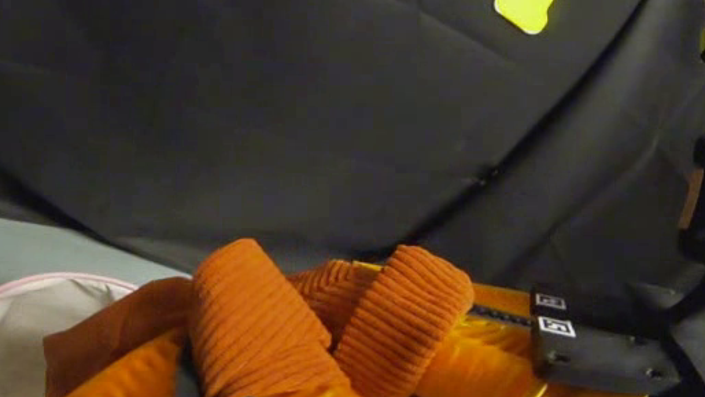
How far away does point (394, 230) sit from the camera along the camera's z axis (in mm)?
1052

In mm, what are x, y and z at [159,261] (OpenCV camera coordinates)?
(-451, 186, 977)

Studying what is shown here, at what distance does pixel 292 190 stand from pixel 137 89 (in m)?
0.38

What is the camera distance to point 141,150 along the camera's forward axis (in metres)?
0.71

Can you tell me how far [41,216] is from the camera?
83.8 cm

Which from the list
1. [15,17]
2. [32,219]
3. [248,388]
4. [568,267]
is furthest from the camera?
[32,219]

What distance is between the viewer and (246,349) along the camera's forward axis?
0.11 meters

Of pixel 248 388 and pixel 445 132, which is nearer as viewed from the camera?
pixel 248 388

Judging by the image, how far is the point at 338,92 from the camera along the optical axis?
0.69 meters

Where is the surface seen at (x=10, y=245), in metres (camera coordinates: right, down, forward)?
(-0.788, 0.167, 0.808)

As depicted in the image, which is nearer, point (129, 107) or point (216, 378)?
point (216, 378)

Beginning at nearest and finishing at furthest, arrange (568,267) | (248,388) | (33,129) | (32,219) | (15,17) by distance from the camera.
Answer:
(248,388), (15,17), (33,129), (568,267), (32,219)

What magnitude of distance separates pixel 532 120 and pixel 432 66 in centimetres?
28.9

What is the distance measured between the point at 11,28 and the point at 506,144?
937 mm

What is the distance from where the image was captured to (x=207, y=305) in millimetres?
124

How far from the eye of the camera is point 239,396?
0.331 ft

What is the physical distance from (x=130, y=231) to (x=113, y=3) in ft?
2.03

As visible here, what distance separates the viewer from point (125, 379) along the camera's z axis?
100mm

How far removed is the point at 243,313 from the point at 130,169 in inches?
28.87

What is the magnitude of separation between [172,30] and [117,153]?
0.30 m

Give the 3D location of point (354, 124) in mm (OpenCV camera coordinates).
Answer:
(6, -144, 753)

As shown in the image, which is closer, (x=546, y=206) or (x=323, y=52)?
(x=323, y=52)

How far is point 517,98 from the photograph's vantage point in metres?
0.78
